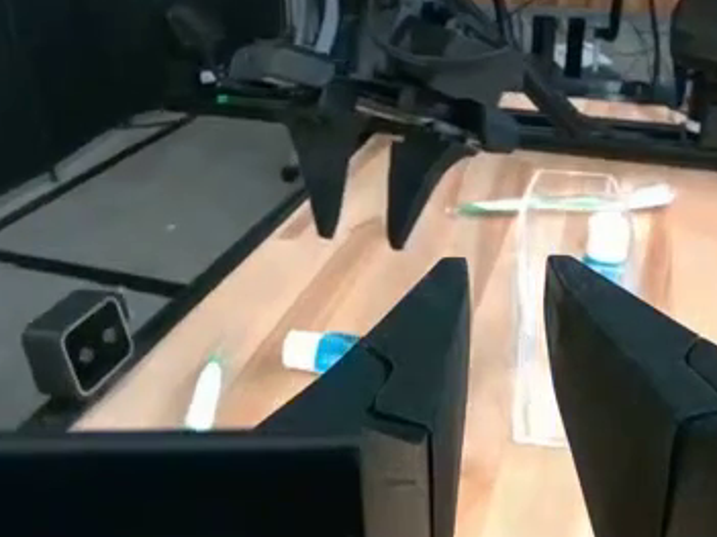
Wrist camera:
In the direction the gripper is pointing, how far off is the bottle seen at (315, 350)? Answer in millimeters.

242 millimeters more.

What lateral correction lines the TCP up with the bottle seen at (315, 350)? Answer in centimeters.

It comes to 9.4 centimeters left.

